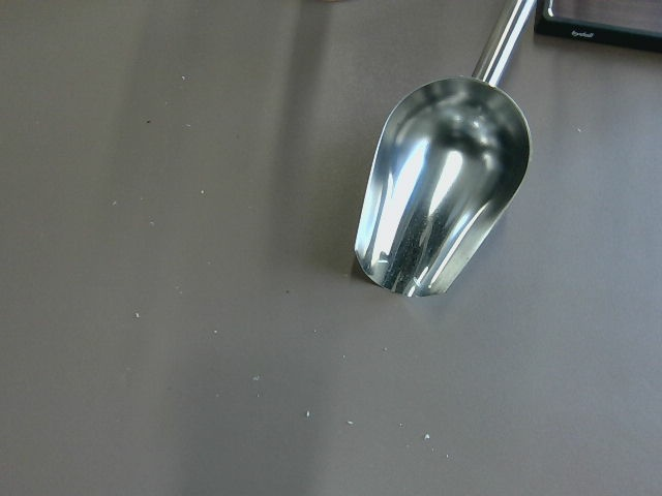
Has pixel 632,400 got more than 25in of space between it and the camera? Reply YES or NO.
NO.
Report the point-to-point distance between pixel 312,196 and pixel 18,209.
8.5in.
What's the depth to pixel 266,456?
12.5in.
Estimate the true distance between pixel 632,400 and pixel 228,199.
12.1in.
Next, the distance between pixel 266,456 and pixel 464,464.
5.1in.
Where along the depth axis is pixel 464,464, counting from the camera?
12.3in.
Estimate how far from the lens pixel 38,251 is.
13.6in.
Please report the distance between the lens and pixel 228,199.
13.7in.
